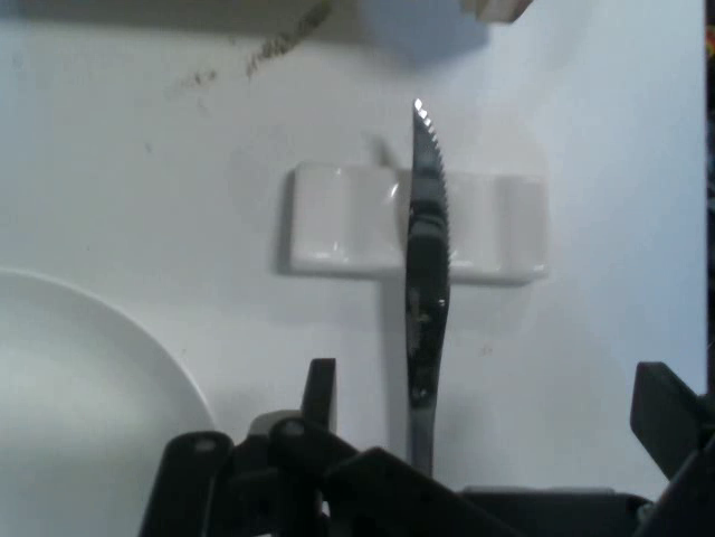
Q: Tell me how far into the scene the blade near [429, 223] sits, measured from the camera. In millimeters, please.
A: It's roughly 257 mm from the lens.
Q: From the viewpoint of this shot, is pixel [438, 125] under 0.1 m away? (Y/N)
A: N
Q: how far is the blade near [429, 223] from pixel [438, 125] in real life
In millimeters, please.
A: Looks like 49 mm.
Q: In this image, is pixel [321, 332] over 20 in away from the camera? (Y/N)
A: N
